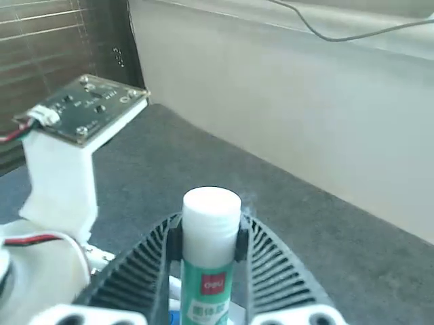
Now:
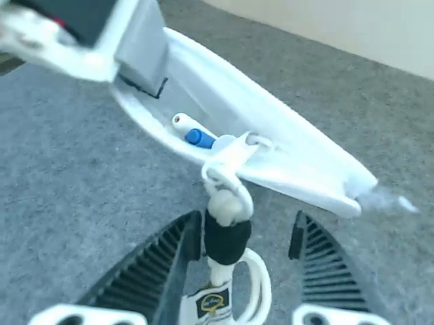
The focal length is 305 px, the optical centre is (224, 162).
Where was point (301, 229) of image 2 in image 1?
on the gripper
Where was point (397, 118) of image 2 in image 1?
[344, 254]
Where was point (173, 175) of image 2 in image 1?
hidden
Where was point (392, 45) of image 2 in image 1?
[339, 183]
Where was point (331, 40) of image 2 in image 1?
[290, 169]
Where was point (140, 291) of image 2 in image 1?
on the gripper
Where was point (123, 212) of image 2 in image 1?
out of view
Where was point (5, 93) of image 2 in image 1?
out of view
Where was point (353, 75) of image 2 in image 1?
[308, 205]
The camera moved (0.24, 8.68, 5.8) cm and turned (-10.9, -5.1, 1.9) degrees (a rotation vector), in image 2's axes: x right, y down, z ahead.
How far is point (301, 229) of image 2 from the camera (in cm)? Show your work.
Match in image 1: it moves with the camera, so can't triangulate
Depth by eye ≈ 11.4 cm
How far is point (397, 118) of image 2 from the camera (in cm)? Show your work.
Match in image 1: (344, 254)
Lens distortion: small
Corrected for the turn = (344, 254) rotated by (10.9, 5.1, -1.9) degrees = (373, 191)
Disparity in y = 191 − 118 = 73 px
Pixels from centre = 191 − 162 = 29 px
Depth = (focal length × move down − pixels from centre × move ahead) / disparity = (305 × 8.68 − 29 × 5.8) / 73 = (2647.4 − 168.2) / 73 = 2479.2 / 73 = 34.0 cm
